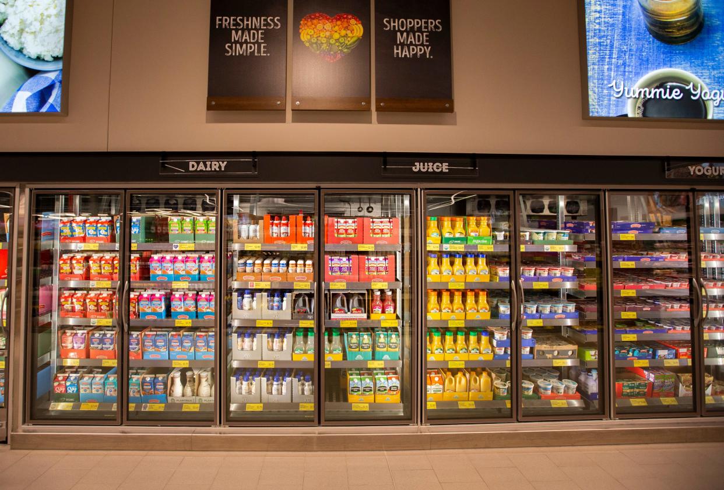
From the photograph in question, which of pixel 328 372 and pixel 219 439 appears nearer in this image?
pixel 219 439

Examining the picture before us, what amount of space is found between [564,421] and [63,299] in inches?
173

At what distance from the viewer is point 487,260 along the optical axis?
3.33 m

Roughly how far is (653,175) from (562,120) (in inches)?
34.0

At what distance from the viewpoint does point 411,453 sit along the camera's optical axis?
293 centimetres

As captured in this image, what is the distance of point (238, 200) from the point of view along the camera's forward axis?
10.9ft

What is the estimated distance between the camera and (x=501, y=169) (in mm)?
3062

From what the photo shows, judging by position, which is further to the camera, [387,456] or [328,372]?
[328,372]

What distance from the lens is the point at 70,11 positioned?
323cm

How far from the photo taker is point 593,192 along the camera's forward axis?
3.18m

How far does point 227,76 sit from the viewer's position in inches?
125

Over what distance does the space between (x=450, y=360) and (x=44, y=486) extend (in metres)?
3.05

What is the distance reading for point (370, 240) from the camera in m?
3.19

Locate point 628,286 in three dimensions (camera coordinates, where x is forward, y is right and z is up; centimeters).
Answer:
(323, 232, -36)

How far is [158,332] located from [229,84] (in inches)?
87.3

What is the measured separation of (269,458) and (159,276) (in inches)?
68.3

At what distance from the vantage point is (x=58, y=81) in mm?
3223

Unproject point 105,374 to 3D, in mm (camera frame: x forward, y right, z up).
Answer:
(3258, -2242, -1132)

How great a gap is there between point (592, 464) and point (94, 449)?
3.86m

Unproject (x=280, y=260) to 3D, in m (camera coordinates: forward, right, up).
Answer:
(3.21, -0.70, -0.14)
